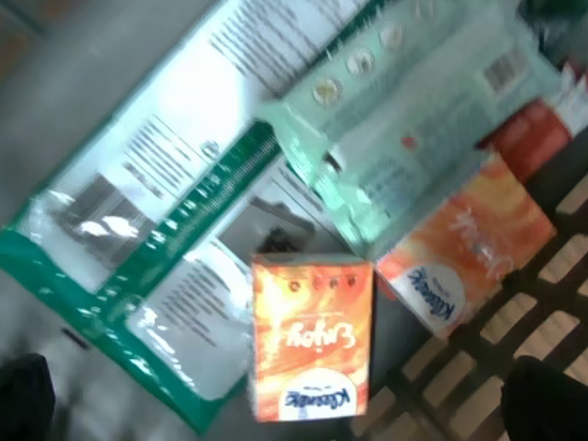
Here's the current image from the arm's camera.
Depth of the spot at pixel <251, 197> from the viewer?
227 mm
At what distance from the camera does the spot at pixel <261, 311> appear?
205 mm
Depth estimate for the spot at pixel <181, 431>, please.
240 mm
how much behind the spot at pixel <544, 339> is the spot at pixel <146, 155>
35 mm
Please report the distance between the lens and the spot at pixel <388, 133>.
214 mm
dist the spot at pixel <261, 311> to the spot at pixel <146, 155>?
91 mm
